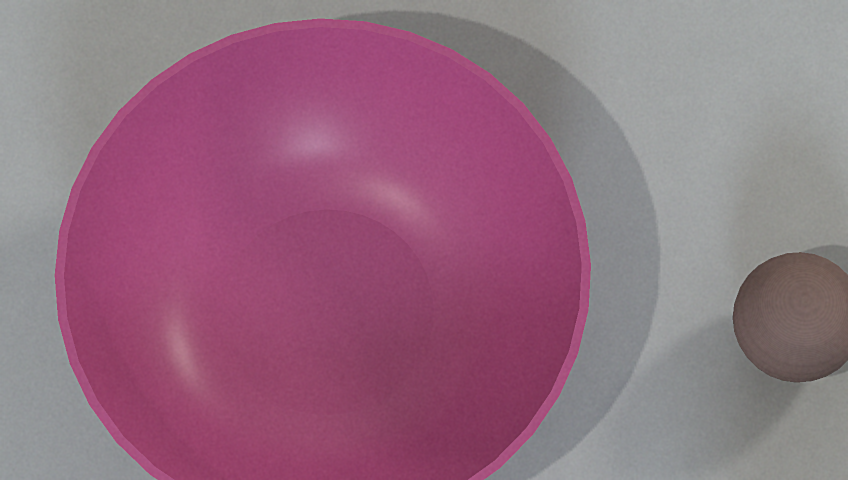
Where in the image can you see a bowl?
(323, 263)

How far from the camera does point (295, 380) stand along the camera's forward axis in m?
1.098

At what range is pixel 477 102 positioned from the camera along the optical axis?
3.562ft

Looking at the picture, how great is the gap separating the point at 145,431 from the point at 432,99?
146mm

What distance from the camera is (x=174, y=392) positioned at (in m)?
1.085

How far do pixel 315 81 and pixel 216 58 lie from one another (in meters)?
0.037

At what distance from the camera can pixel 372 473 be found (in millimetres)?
1075

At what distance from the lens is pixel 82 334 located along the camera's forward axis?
1060 millimetres

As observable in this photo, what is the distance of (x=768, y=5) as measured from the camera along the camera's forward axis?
44.90 inches

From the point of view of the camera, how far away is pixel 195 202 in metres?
1.106

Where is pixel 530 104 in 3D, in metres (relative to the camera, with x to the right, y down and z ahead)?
(0.036, -0.046, 1.130)

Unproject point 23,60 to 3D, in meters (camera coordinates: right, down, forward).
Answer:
(-0.137, -0.062, 1.135)

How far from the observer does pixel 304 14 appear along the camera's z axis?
1.139 meters

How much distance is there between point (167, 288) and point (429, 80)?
111 millimetres
